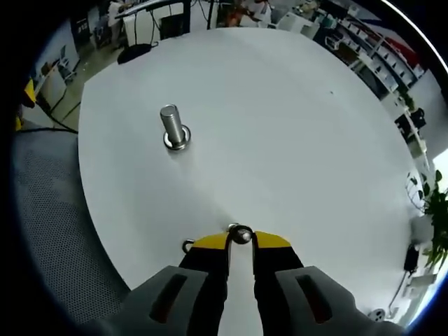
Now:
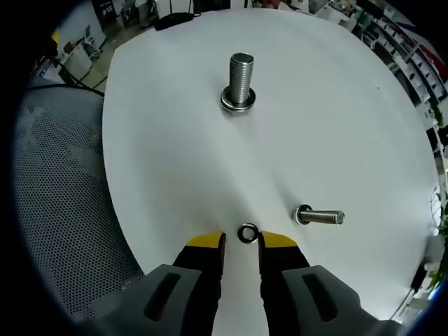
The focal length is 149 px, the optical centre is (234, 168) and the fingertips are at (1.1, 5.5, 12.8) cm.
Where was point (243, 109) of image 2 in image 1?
[182, 147]
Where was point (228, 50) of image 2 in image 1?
[177, 84]
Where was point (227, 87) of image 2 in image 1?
[165, 131]
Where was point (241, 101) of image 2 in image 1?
[179, 141]
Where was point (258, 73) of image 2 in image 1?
[204, 102]
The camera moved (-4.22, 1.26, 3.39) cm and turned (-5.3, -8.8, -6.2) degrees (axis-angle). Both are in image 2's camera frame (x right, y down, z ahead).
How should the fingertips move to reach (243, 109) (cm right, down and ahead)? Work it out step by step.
In image 1: (182, 147)
Lens distortion: too large to triangulate
Depth by eye: about 14.0 cm
Right of the camera: about 0.8 cm
Down from the camera: about -5.8 cm
From the fingertips = (right, down, depth) - fingertips = (0.8, -5.8, 14.0) - (1.1, 5.5, 12.8) = (-0.3, -11.3, 1.2) cm
Between the fingers? no
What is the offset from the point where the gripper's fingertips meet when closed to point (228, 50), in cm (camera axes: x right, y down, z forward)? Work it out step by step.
In image 1: (177, 84)
Lens distortion: too large to triangulate
Depth by eye: about 19.0 cm
Right of the camera: about -1.1 cm
Down from the camera: about -19.6 cm
From the fingertips = (right, down, depth) - fingertips = (-1.1, -19.6, 19.0) - (1.1, 5.5, 12.8) = (-2.2, -25.1, 6.2) cm
Between the fingers? no
